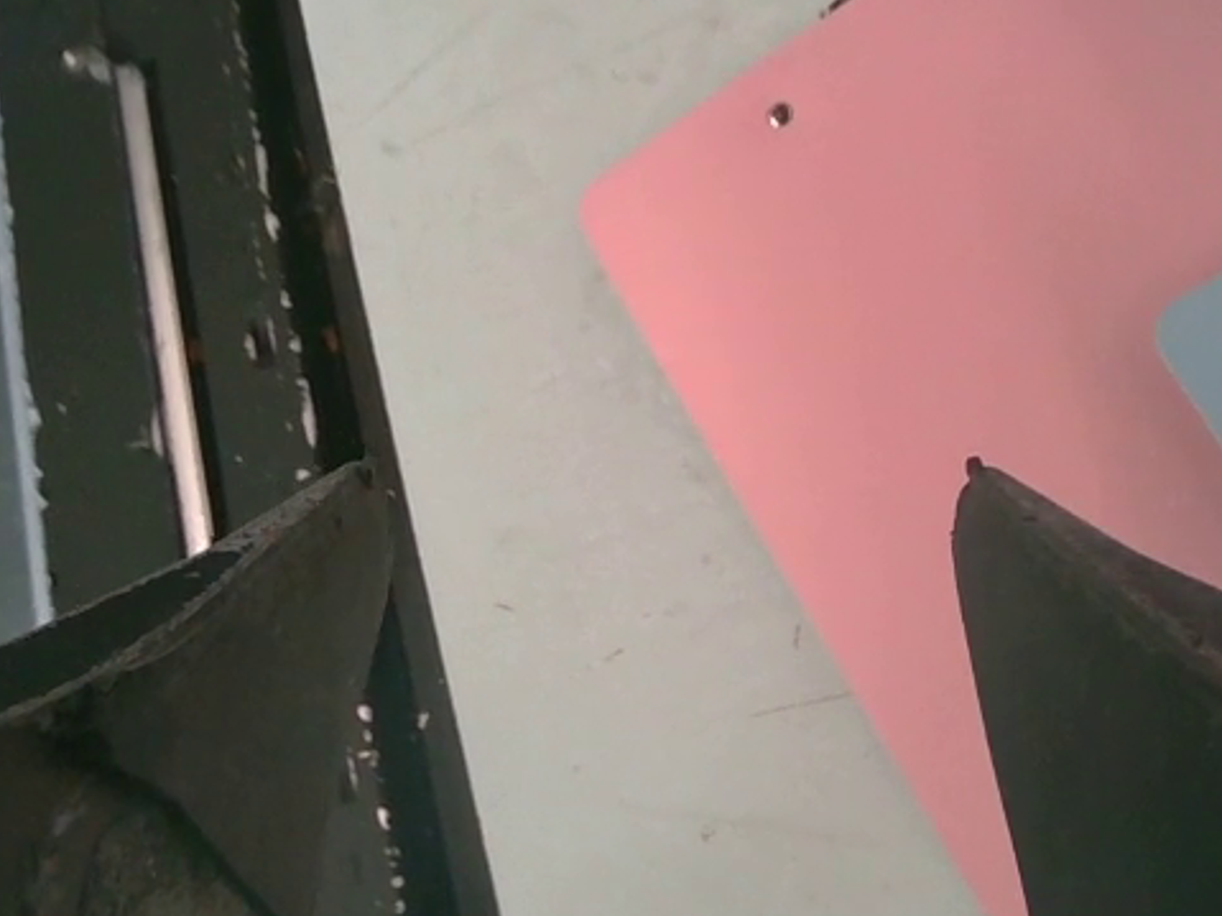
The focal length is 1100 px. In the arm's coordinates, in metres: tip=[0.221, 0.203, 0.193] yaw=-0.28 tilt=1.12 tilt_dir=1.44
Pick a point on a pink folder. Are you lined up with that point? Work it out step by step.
Pink folder: pixel (1095, 100)
Going straight down, the gripper lands at: (852, 545)
Error right in the picture ≈ 0.076 m
Error up in the picture ≈ 0.127 m
Picture right, in the arm's axes = (cos(yaw), sin(yaw)) = (cos(-0.28), sin(-0.28)) = (0.961, -0.276)
Picture up, in the arm's axes = (-sin(yaw), cos(yaw)) = (0.276, 0.961)
Move = error right × picture right + error up × picture up = 0.076 × (0.961, -0.276) + 0.127 × (0.276, 0.961) = (0.108, 0.101) m
Goal = tip + move = (0.221, 0.203) + (0.108, 0.101) = (0.329, 0.304) m
Distance to move = √(0.108² + 0.101²) = 0.148 m
Lined up (within 0.02 m)? 0.148 ≥ 0.02, so no
